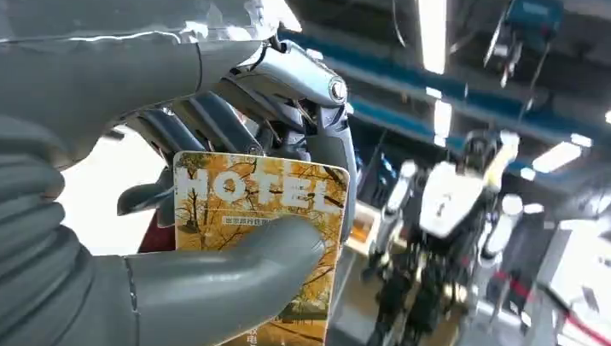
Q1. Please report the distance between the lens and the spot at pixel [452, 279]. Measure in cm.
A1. 175 cm.

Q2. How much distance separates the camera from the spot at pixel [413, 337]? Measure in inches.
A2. Looks like 70 in.

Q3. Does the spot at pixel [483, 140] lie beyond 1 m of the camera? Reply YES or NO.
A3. YES

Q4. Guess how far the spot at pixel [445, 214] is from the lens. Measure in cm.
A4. About 178 cm.

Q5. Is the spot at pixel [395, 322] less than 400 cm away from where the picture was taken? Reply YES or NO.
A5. YES

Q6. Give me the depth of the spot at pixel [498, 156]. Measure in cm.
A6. 183 cm.

